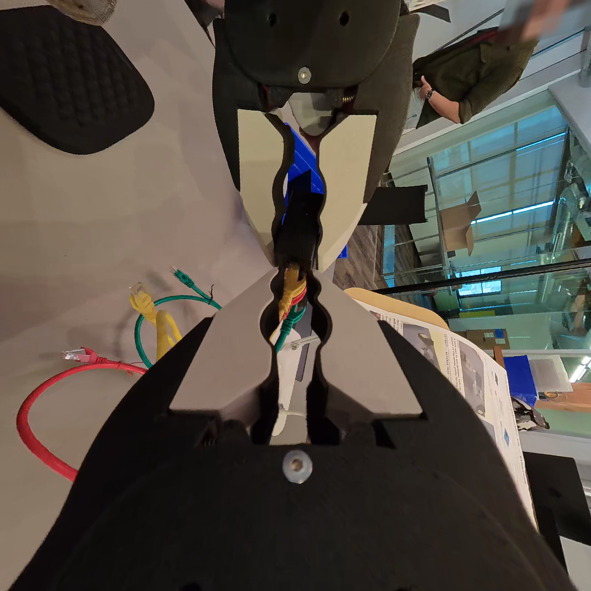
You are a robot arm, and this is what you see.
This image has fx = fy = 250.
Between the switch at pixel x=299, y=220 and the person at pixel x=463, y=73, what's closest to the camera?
The switch
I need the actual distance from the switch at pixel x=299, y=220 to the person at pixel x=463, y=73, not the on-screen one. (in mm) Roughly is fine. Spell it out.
Two thousand three hundred forty-two millimetres
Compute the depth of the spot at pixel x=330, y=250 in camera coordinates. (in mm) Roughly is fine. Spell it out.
One hundred fifty-eight millimetres
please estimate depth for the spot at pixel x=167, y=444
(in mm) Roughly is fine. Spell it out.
Fifty-six millimetres
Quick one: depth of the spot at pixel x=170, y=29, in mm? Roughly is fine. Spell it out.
Four hundred twenty-nine millimetres
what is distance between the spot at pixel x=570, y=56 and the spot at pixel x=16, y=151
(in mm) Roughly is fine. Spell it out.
Six thousand one hundred forty millimetres
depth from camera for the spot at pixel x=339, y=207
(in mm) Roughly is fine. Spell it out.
One hundred forty-three millimetres
